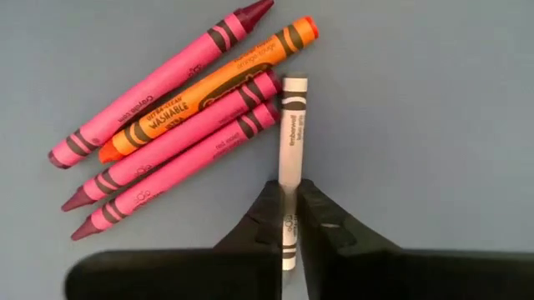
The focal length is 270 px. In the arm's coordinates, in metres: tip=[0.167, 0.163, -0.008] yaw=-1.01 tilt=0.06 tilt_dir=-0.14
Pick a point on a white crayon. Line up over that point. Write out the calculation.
White crayon: pixel (291, 142)
Going straight down, the gripper lands at: (291, 194)
Gap right in the image ~ -0.002 m
Gap up in the image ~ 0.024 m
Image right, in the arm's axes = (cos(yaw), sin(yaw)) = (cos(-1.01), sin(-1.01)) = (0.532, -0.847)
Image up, in the arm's axes = (-sin(yaw), cos(yaw)) = (0.847, 0.532)
Move = gap right * image right + gap up * image up = -0.002 * (0.532, -0.847) + 0.024 * (0.847, 0.532) = (0.019, 0.014) m
Goal = tip + move = (0.167, 0.163) + (0.019, 0.014) = (0.186, 0.177) m
Distance to move = sqrt(0.019**2 + 0.014**2) = 0.024 m
Lined up already (within 0.02 m)? 0.024 >= 0.02, so no
